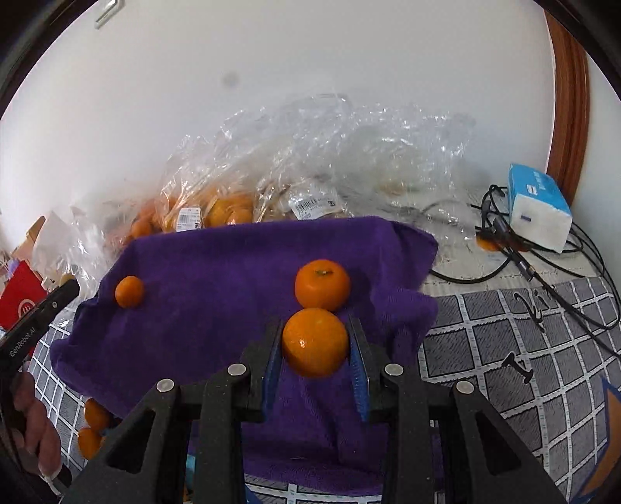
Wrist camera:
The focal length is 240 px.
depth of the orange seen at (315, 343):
9.4 centimeters.
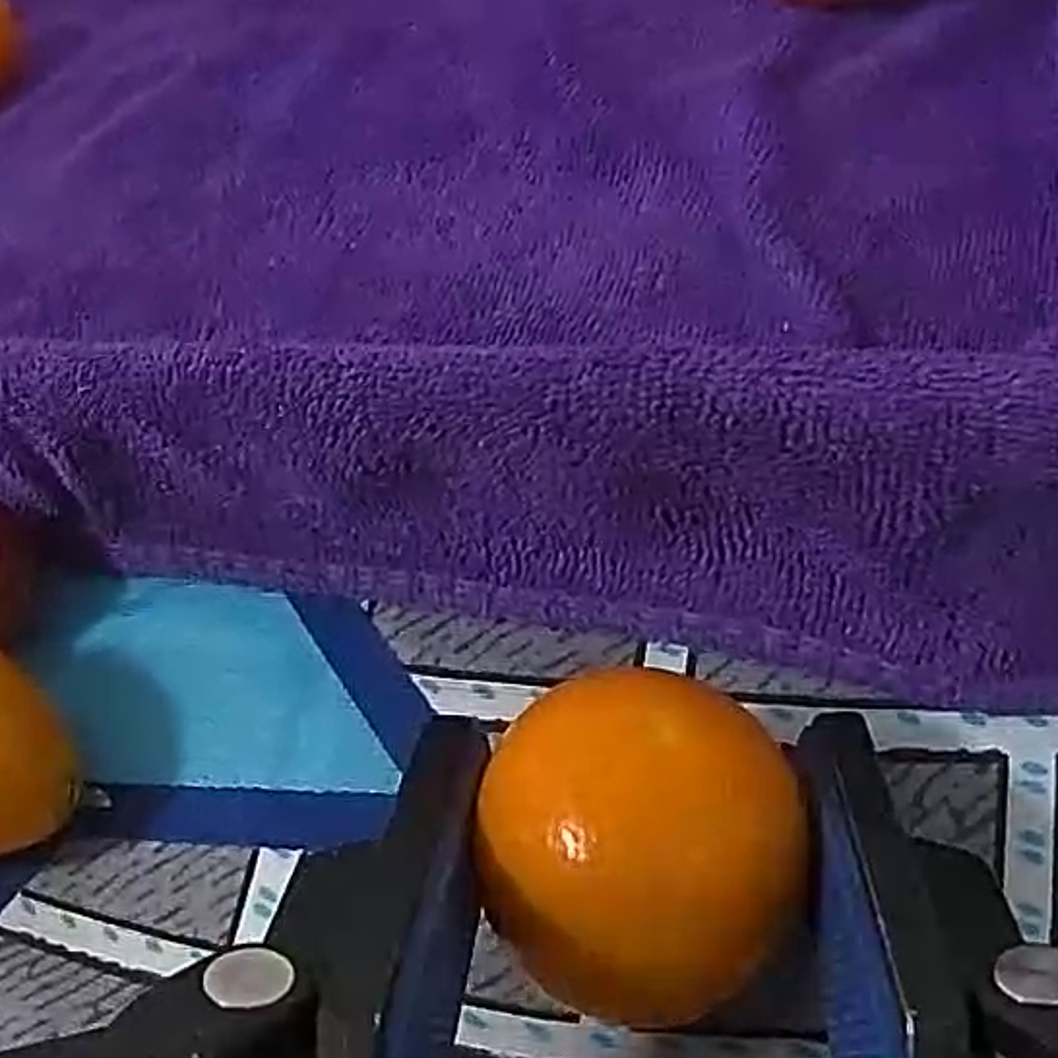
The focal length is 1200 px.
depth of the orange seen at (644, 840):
9.2 centimeters.
